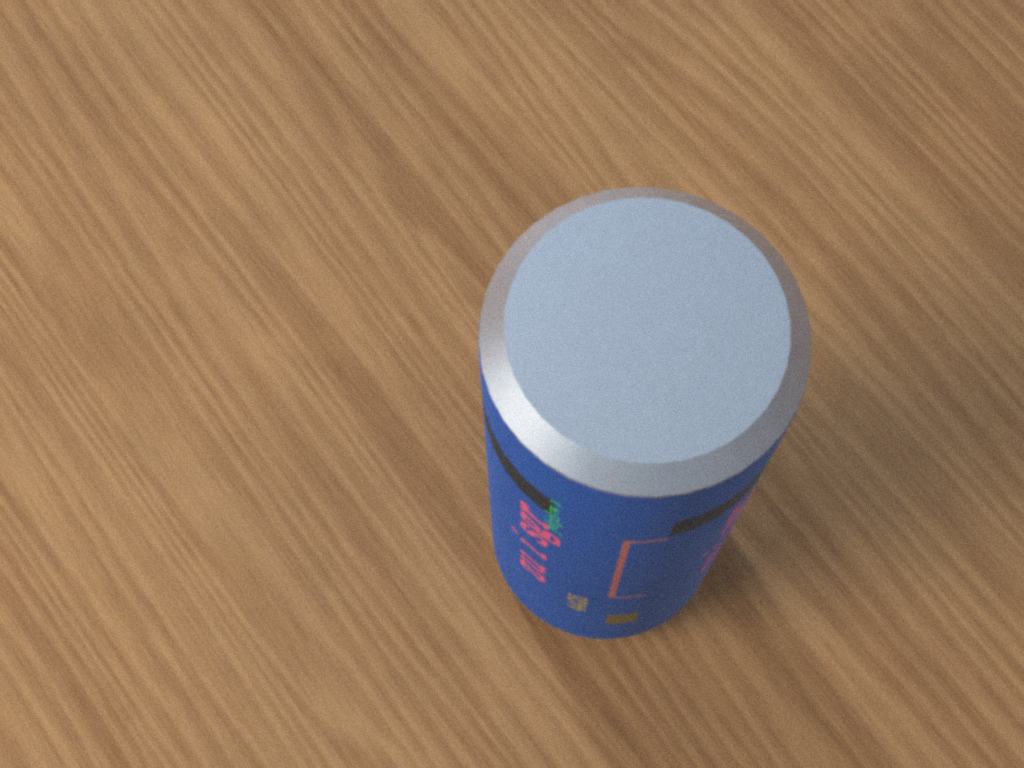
Prompt: Judging by depth only, is the can at (632, 400) nearer to the viewer than the surface at (129, 341)?
Response: yes

Prompt: Give the depth of the surface at (662, 406) relative to the camera.
Response: 22.3 centimeters

Prompt: Distance from the can at (632, 400) to the surface at (129, 341)?
Response: 18.9 centimeters

Prompt: The surface at (375, 606) is how far from the camera?
Response: 34.8 centimeters

